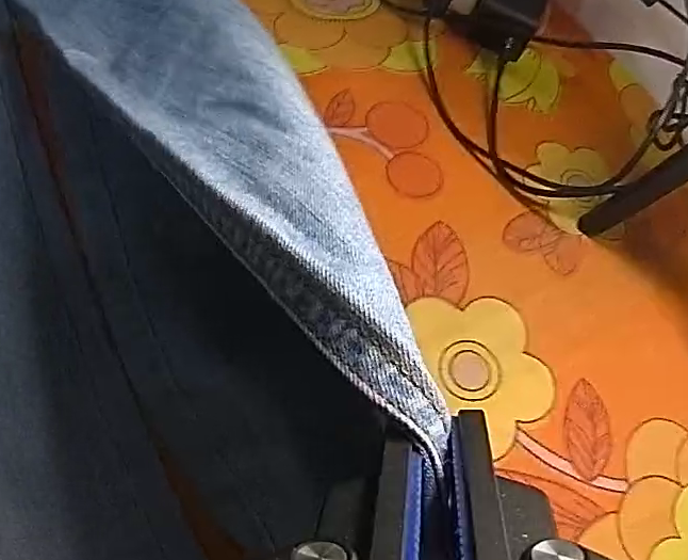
Q1. What is the distance between the camera and the point at (583, 240)?
[A] 22 inches [B] 38 inches [C] 7 inches [D] 13 inches
A1. D

Q2. What distance separates the point at (302, 444) from the camera?
[A] 9 inches [B] 6 inches [C] 13 inches
A2. A

Q3. When you look at this picture and think about how far things are from the camera, which would you say is nearer, the point at (455, 394) or the point at (527, 260)?
[A] the point at (455, 394) [B] the point at (527, 260)
A3. A

Q4. I want to know how far the point at (351, 463) is from the camera.
[A] 9 inches [B] 16 inches [C] 30 inches [D] 5 inches
A4. A

Q5. What's the camera's distance to the point at (626, 486)?
[A] 10 inches [B] 6 inches [C] 2 inches [D] 3 inches
A5. A

